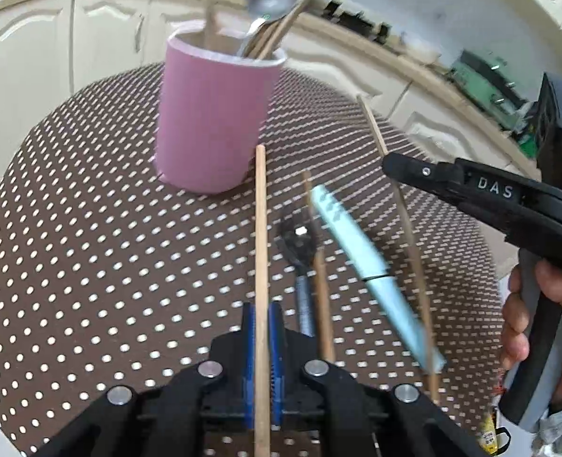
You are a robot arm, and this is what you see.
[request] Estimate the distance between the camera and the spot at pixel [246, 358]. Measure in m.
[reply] 0.083 m.
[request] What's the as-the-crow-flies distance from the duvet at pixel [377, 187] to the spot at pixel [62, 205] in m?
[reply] I can't spot any duvet.
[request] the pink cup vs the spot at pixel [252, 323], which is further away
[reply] The pink cup.
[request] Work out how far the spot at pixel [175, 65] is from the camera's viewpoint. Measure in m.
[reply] 0.151 m.
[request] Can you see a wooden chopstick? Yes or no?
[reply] Yes.
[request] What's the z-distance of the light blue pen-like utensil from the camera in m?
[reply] 0.223 m.
